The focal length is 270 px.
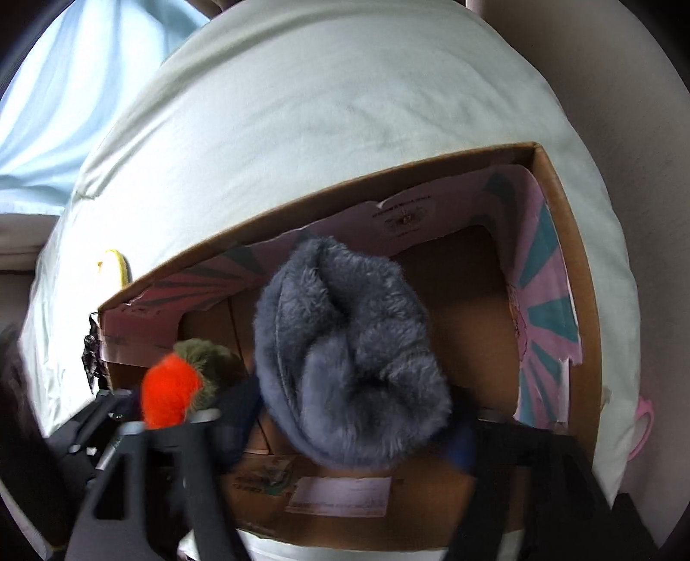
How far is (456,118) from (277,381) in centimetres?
22.0

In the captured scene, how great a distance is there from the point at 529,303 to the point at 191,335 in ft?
0.878

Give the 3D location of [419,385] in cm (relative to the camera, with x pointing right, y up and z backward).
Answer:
(2.2, -2.7, -7.3)

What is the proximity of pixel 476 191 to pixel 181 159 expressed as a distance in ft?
1.082

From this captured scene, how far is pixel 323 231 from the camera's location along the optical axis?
115 mm

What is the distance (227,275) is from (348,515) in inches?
6.27

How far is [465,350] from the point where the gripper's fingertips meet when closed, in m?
0.082

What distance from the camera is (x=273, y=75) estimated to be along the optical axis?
215mm

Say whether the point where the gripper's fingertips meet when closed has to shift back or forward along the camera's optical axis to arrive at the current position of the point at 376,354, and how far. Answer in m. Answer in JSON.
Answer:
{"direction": "back", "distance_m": 0.052}

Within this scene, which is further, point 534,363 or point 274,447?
point 274,447

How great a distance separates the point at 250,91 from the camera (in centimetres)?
22.4

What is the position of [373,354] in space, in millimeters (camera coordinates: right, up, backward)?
(9, -18, -78)

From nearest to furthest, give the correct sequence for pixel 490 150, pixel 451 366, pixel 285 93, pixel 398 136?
pixel 490 150 < pixel 451 366 < pixel 398 136 < pixel 285 93

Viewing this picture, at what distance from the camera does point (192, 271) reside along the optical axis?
0.432 feet

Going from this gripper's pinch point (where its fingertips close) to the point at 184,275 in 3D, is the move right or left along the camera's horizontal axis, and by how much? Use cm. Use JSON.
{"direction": "left", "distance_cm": 9.5}

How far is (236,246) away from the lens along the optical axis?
11.3 cm

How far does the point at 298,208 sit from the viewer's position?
0.316 feet

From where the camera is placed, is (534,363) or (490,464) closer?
(490,464)

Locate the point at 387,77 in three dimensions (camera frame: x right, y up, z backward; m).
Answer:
(0.040, 0.199, -0.181)

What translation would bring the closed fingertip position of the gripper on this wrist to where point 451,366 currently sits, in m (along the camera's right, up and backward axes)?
(0.068, -0.011, -0.029)

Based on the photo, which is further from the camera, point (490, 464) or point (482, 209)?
point (482, 209)

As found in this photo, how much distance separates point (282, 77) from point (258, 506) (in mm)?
388

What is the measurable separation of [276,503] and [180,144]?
1.300ft

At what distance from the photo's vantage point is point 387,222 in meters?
0.118

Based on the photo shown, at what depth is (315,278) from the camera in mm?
86

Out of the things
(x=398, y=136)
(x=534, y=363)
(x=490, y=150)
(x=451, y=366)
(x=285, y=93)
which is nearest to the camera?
(x=490, y=150)

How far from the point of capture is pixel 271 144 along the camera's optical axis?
0.215 metres
